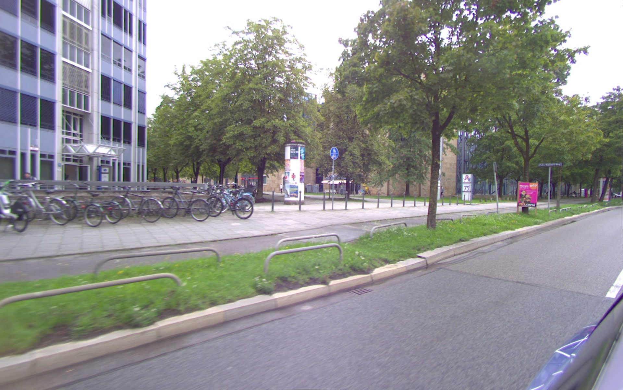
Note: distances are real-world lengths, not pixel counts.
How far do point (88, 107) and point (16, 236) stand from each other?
71.4ft

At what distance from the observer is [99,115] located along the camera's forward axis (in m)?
25.4

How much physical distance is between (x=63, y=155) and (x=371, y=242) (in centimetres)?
2535

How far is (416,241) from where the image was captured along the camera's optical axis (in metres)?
8.21

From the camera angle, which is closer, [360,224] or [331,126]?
[360,224]

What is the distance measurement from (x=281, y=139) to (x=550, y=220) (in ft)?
51.1

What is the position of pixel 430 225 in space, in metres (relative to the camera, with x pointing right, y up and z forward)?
(3.71, -0.98, 9.70)

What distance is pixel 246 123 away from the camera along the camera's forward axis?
23.1m

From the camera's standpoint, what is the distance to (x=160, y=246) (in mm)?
6891

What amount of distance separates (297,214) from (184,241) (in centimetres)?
603

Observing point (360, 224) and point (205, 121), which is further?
point (205, 121)

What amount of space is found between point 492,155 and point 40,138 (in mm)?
42481

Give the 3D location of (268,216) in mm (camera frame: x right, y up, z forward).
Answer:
(-1441, -918, 12004)

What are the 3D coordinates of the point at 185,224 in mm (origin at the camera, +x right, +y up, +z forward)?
(-3700, -965, 9806)

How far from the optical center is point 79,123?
25.0 meters

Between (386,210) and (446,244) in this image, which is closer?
(446,244)

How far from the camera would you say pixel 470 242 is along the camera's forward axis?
8.70 meters

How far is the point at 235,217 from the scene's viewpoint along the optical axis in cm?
1179

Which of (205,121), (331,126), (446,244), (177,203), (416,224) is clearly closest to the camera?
(446,244)

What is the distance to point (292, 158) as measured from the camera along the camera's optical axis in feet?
71.1

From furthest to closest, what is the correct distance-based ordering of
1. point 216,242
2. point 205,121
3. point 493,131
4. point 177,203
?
point 493,131, point 205,121, point 177,203, point 216,242

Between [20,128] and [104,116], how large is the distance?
21.8 feet

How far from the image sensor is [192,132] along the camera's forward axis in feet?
94.3
